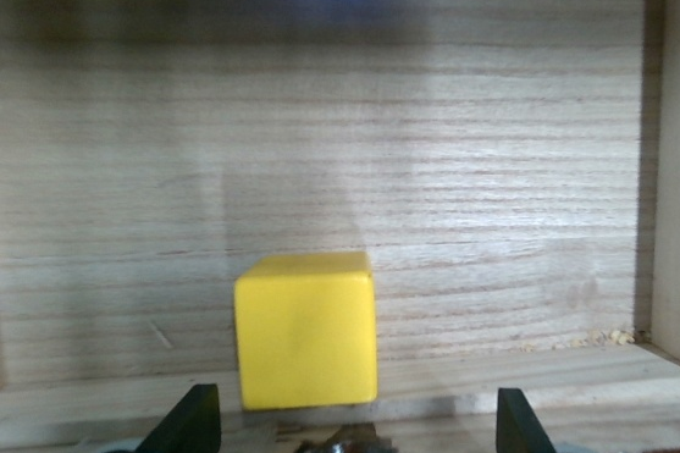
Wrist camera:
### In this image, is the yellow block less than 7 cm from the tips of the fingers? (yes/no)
Yes

